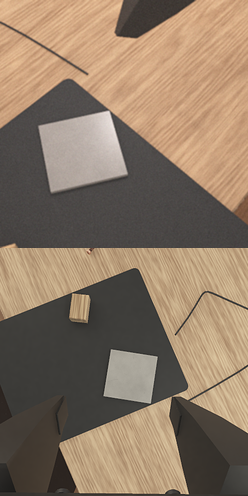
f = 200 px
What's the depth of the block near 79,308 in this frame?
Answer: Maybe 36.4 cm.
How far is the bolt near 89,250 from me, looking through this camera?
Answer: The depth is 38.6 cm.
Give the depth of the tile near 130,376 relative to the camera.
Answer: Depth: 37.6 cm.
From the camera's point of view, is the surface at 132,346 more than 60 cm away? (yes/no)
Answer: No.
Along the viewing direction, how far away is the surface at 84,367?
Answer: That's 38.0 cm.
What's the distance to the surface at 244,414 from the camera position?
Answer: The camera is 38.5 cm from the surface at 244,414.
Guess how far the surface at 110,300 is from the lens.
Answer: Depth: 38.8 cm.
